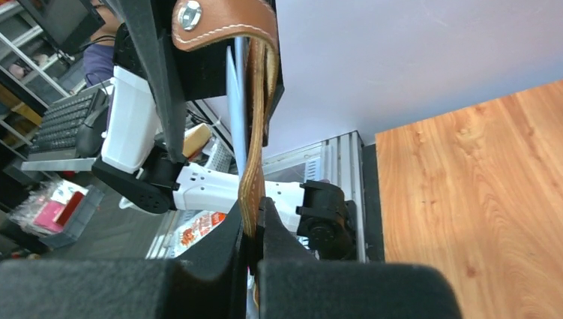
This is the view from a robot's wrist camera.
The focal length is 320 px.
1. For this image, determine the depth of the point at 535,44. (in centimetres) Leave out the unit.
58.5
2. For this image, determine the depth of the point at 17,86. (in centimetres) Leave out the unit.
355.8
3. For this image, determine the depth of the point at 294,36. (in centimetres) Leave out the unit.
63.3
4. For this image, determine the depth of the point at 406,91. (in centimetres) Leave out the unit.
68.5
